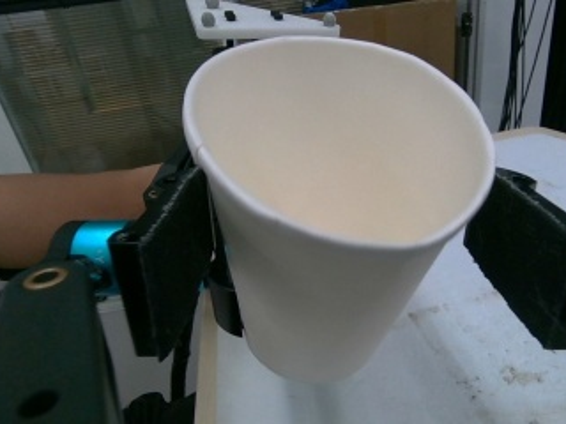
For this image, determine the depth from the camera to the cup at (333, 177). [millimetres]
143 millimetres
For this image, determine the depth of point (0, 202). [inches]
13.4 inches
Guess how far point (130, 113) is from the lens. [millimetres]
1750 millimetres
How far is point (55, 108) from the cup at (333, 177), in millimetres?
1865 millimetres
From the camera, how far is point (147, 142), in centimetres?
181.5 centimetres
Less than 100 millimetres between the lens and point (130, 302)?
Yes
